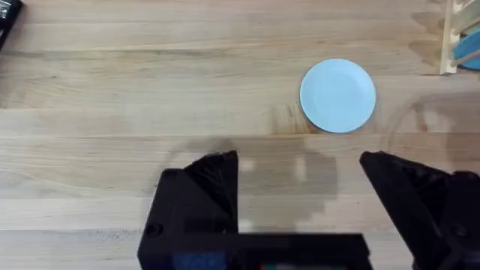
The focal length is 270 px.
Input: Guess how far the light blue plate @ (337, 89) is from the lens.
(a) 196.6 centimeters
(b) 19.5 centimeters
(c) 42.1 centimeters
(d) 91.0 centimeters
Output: (c) 42.1 centimeters
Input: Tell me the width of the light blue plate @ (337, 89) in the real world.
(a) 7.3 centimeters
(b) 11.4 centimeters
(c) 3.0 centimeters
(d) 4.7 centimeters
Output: (b) 11.4 centimeters
